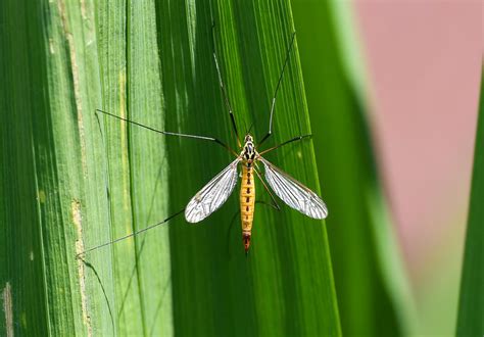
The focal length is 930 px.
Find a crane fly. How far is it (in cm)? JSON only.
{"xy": [246, 175], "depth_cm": 14.8}
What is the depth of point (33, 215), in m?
0.12
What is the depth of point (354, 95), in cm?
14.9
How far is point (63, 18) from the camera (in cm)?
11.7
